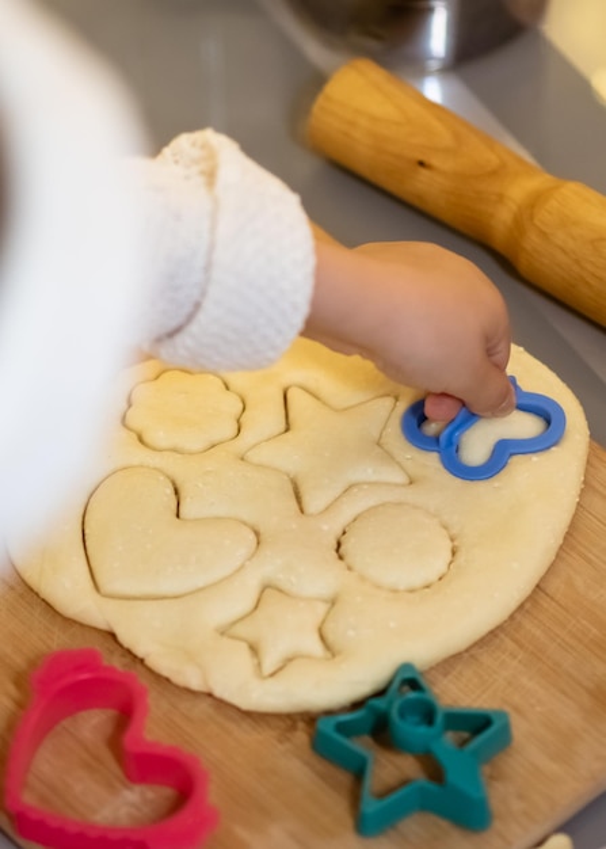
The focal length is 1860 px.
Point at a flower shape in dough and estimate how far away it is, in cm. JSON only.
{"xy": [186, 412], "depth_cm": 87.5}
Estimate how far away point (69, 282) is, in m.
0.67
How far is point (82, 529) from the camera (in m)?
0.83
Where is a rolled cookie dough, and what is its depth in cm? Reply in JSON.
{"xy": [303, 532], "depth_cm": 81.8}
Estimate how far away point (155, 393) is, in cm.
88.4
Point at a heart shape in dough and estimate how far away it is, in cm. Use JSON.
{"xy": [156, 539], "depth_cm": 81.7}
